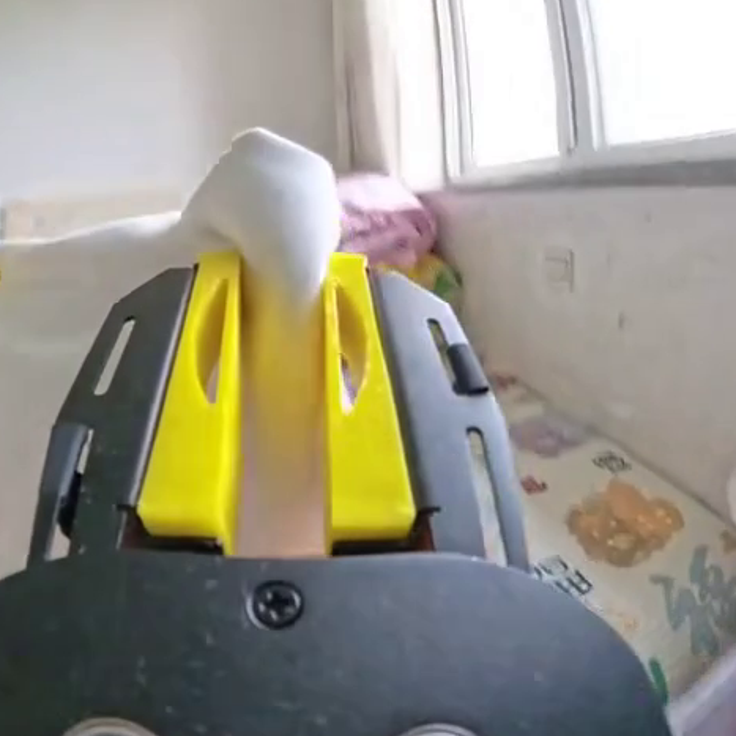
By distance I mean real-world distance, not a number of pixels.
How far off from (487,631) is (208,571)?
0.115 ft

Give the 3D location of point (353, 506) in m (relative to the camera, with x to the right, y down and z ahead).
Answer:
(-0.002, 0.021, 0.068)

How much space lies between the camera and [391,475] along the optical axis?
0.238 feet

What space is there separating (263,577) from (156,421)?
0.036 metres

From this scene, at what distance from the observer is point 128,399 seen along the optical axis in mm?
74

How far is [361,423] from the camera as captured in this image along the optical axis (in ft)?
0.257

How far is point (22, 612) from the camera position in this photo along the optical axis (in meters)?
0.041

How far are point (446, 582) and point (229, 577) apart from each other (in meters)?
0.027

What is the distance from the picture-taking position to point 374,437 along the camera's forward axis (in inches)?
3.03

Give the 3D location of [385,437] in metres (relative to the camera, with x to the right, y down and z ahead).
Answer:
(0.003, 0.012, 0.077)

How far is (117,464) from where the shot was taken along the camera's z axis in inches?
2.58

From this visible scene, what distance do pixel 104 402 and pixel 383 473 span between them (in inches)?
2.00

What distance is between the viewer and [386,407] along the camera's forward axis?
0.266 ft

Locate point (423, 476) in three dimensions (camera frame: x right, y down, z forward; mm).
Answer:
(9, 18, 73)

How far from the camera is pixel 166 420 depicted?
0.241ft

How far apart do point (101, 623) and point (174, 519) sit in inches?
0.81

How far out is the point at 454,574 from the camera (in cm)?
5.6
